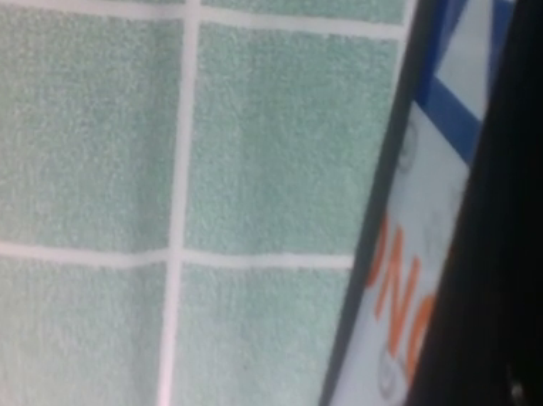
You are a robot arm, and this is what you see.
- Give a pixel on any strip, and its distance along the optical axis in centimeters.
- 424,243, 14 centimeters
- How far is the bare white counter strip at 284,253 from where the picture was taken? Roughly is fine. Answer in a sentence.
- I don't see a bare white counter strip.
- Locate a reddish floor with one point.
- I don't see a reddish floor.
